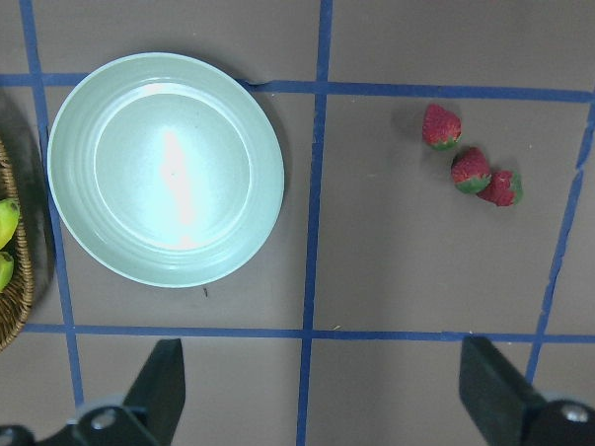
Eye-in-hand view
[request] Would you need to add to the strawberry seen at [441, 123]'s x-coordinate to reach the centre's x?
1: no 2: yes
[reply] 1
[request] Assuming x increases rightward, does the strawberry seen at [441, 123] have a larger x-coordinate than the image's centre pixel?
1: yes 2: no
[reply] 1
